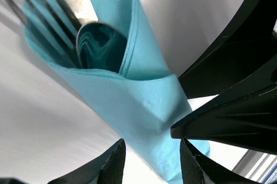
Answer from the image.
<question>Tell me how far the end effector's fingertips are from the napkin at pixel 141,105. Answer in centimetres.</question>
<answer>3.0 centimetres from the fingertips.</answer>
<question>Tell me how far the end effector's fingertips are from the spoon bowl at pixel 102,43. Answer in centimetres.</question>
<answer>7.4 centimetres from the fingertips.</answer>
